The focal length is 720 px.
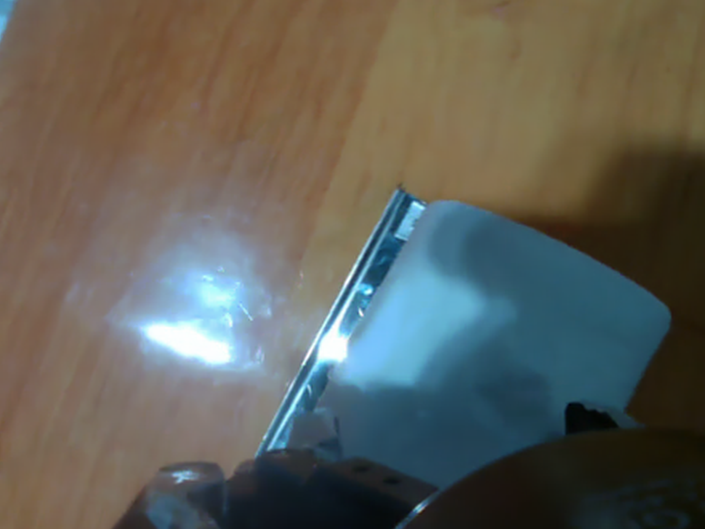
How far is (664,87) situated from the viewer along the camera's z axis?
340 millimetres

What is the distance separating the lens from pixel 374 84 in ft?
1.091

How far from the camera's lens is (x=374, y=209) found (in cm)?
33.1

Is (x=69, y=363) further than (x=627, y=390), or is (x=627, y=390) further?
(x=69, y=363)

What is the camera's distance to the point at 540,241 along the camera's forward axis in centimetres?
22.4

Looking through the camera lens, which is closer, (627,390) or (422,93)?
(627,390)

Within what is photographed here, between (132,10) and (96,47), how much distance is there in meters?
0.023

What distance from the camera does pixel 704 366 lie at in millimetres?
337

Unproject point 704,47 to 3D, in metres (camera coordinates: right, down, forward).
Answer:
(0.162, -0.100, 0.342)

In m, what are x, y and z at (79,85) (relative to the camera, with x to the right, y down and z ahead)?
(-0.124, -0.081, 0.326)

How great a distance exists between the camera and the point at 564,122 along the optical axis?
0.337 meters

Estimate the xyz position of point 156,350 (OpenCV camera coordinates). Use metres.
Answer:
(-0.088, 0.039, 0.324)

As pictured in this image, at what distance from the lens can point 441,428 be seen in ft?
0.714

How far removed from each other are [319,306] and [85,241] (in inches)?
4.32

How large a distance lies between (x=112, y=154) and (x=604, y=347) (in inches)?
8.82

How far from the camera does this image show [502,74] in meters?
0.336

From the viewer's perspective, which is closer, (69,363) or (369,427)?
(369,427)

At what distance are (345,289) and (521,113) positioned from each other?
0.375 ft

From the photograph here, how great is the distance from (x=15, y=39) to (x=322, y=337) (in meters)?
0.195

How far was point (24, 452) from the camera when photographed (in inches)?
12.57

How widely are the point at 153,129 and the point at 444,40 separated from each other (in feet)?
0.457
